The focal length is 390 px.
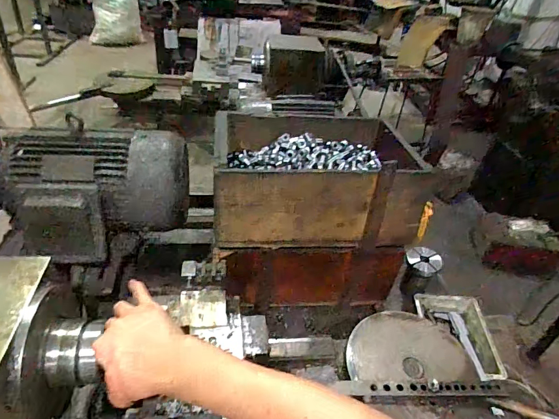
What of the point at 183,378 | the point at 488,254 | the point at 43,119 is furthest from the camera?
the point at 488,254

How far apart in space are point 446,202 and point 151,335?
251.7cm

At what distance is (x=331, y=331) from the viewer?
76.5 cm

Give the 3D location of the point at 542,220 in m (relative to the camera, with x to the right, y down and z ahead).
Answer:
(1.307, 0.057, 1.924)

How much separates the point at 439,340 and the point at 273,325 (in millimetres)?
315

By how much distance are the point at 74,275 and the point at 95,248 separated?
0.272 feet

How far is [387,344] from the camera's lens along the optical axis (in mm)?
582

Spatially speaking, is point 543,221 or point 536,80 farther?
point 536,80

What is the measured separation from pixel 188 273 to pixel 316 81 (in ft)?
2.875

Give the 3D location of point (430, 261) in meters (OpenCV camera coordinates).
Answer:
(0.310, 0.107, 0.794)

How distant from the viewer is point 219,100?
121.3 cm

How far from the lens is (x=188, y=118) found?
127.0 cm

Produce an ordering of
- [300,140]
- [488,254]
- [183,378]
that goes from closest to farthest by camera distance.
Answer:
1. [183,378]
2. [300,140]
3. [488,254]

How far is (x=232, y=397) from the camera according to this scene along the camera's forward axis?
0.321 metres

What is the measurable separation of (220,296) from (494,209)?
81.03 inches

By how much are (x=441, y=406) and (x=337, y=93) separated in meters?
1.017

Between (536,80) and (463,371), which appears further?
(536,80)

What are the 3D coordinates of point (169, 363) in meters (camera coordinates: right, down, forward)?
(-0.100, 0.140, 0.352)

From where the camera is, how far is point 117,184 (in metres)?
0.669

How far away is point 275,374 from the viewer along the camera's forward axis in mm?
330

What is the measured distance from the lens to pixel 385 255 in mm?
744

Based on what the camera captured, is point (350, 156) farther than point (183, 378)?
Yes

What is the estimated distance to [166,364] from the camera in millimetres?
353
